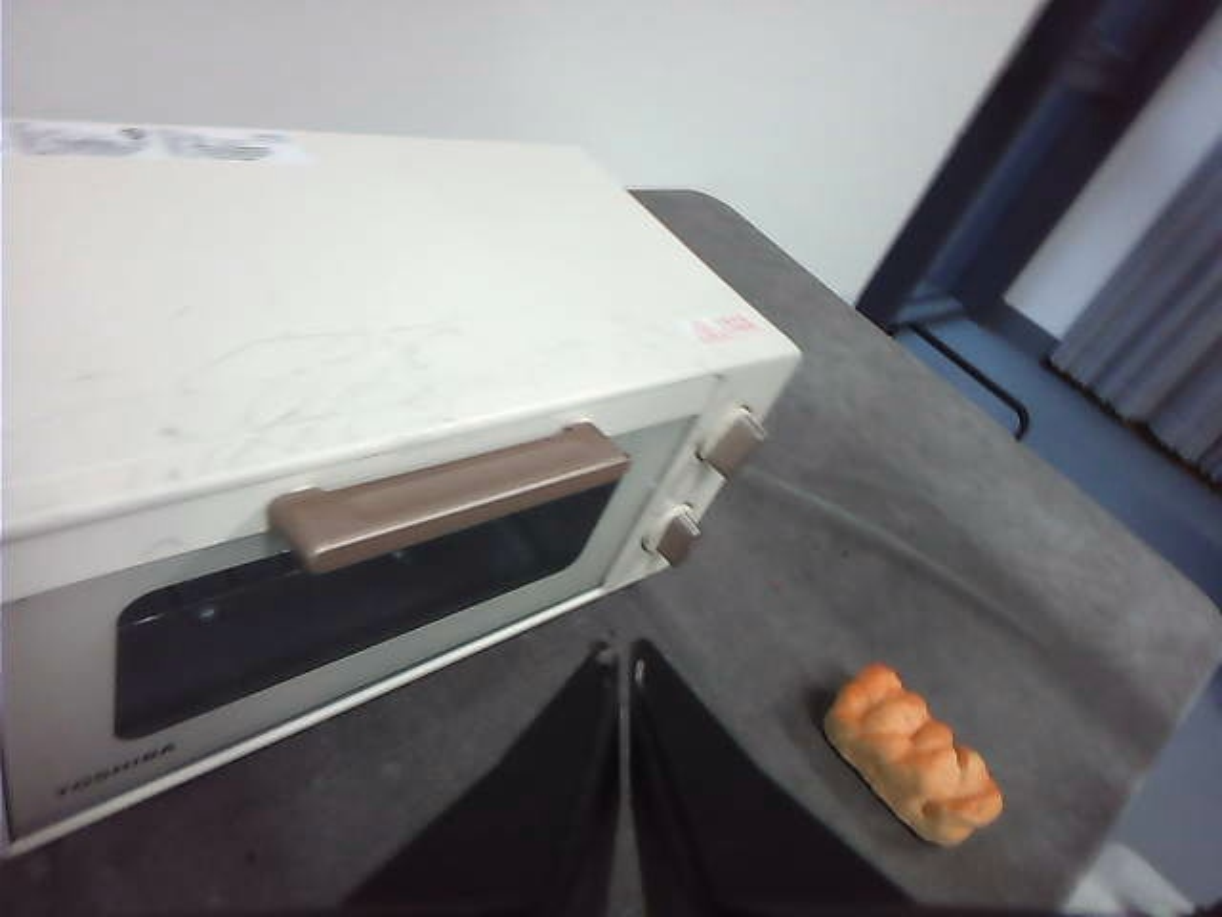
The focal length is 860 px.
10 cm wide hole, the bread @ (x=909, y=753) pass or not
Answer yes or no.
Yes
